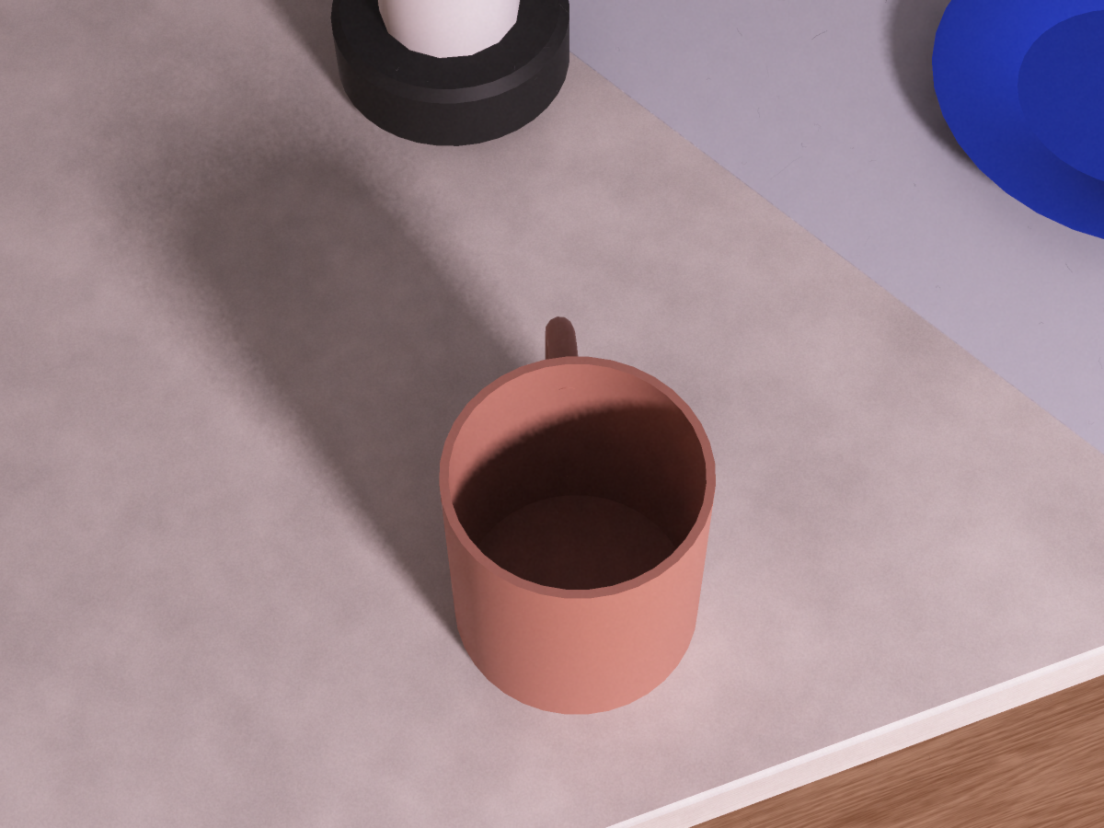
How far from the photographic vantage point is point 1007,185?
0.75 meters

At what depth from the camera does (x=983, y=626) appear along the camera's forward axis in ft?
2.19

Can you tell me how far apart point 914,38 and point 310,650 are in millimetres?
375

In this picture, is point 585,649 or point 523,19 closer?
point 585,649

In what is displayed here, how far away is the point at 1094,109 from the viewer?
0.78m

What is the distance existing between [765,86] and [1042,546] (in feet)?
0.78

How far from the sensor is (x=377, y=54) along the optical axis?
759mm

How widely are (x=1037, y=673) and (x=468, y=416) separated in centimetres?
22.5

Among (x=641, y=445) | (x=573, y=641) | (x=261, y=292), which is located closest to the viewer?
(x=573, y=641)

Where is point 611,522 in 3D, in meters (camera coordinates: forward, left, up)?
(0.685, -0.022, -0.040)

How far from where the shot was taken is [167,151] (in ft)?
2.56

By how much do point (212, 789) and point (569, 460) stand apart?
0.17m

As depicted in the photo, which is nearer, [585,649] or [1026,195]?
[585,649]

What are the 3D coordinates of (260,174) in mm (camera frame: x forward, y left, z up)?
(773, 121, 99)

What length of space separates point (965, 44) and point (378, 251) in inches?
10.37

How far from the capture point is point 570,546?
67.9 centimetres

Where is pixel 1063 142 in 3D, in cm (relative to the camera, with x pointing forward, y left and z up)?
(77.3, -21.2, 11.3)

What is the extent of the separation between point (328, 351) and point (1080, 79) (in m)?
0.34

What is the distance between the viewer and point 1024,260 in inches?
29.41

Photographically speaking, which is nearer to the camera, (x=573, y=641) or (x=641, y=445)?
(x=573, y=641)

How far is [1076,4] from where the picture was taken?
80.9cm

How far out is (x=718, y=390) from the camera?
2.355 feet

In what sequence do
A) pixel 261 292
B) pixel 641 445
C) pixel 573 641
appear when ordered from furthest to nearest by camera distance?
1. pixel 261 292
2. pixel 641 445
3. pixel 573 641
